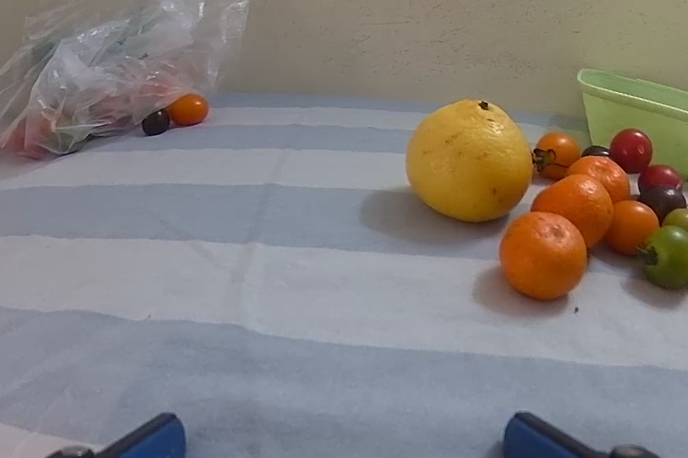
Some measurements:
If the wrist rolled 180 degrees so the camera is upside down, would the red cherry tomato at (x=630, y=148) show up to the left or right of the orange tomato at (x=186, y=111)?

Left

If I crop a thin strip at a time from the left side, which of the red cherry tomato at (x=630, y=148) or the orange tomato at (x=186, y=111) stays in the picture longer?

The red cherry tomato

To make space for a caption beside the dark round fruit at (x=155, y=123), away from the large yellow fruit at (x=470, y=160), should the image be padded on the left or right edge?

Left

Is it wrong to say that the dark round fruit at (x=155, y=123) sits right of the large yellow fruit at (x=470, y=160) from the camera's point of view?

Yes

